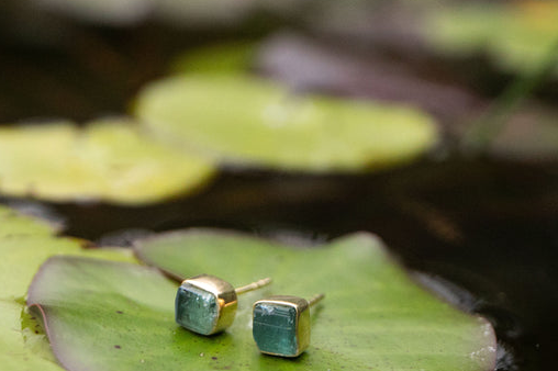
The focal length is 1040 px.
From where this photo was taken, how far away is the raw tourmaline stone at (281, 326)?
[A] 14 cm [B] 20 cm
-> [A]
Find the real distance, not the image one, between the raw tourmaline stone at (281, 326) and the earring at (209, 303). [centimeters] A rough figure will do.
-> 1 cm.
